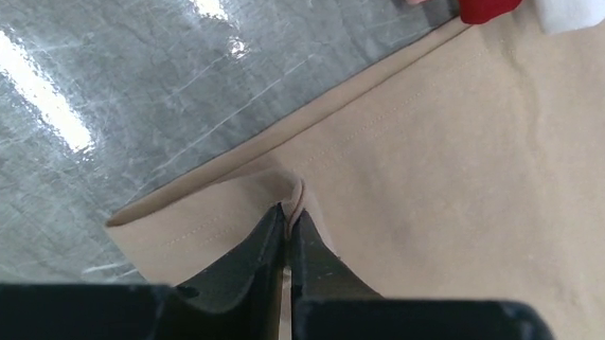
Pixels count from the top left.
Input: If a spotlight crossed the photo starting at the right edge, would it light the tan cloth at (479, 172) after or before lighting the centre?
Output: before
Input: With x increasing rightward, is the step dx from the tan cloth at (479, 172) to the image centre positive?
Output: no
